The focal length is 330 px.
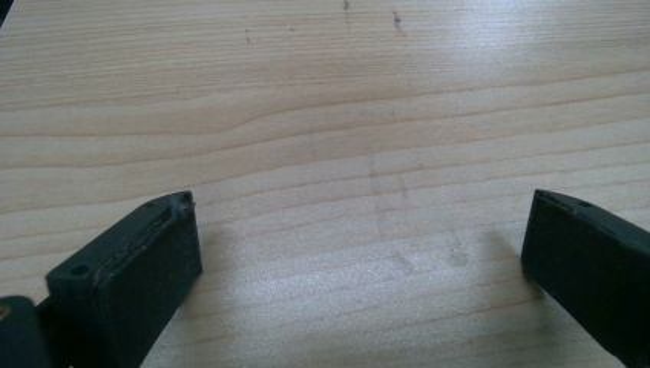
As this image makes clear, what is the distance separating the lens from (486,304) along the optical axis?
0.336ft

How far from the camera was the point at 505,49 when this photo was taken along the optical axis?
140 mm

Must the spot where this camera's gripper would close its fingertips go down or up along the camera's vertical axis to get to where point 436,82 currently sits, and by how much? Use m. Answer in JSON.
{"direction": "up", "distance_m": 0.049}

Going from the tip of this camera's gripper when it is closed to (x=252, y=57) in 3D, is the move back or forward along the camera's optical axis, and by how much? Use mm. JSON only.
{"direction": "forward", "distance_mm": 25}

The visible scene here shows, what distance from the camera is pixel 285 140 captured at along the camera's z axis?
0.124 meters

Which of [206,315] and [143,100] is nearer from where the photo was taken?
[206,315]

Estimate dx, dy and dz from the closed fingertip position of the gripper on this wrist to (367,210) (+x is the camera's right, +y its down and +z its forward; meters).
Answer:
(0.005, 0.002, 0.001)

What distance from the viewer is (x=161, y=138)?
0.124 metres

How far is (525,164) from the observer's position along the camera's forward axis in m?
0.120

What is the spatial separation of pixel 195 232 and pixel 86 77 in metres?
0.098

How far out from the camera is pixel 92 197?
0.379 ft

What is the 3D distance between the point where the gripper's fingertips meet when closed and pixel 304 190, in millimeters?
18

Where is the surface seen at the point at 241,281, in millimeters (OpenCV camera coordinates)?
(-27, 31, 106)

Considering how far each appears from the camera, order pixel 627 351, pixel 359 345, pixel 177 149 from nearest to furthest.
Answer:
pixel 627 351, pixel 359 345, pixel 177 149

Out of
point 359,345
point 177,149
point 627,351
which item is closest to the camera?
point 627,351

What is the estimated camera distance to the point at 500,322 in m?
0.101

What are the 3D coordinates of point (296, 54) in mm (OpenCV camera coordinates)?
(-12, -54, 139)

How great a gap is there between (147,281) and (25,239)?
0.252 feet

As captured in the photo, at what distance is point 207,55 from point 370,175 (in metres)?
0.085

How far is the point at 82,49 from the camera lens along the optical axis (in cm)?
14.0

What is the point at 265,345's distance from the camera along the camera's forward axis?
98mm

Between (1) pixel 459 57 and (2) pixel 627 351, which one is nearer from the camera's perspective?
(2) pixel 627 351

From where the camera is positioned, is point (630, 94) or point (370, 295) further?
point (630, 94)

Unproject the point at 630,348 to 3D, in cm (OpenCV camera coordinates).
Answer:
(5.9, 3.2, 6.4)

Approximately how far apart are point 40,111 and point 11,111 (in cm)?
1.1

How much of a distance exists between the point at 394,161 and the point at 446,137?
0.075 feet

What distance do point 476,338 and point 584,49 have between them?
0.421ft
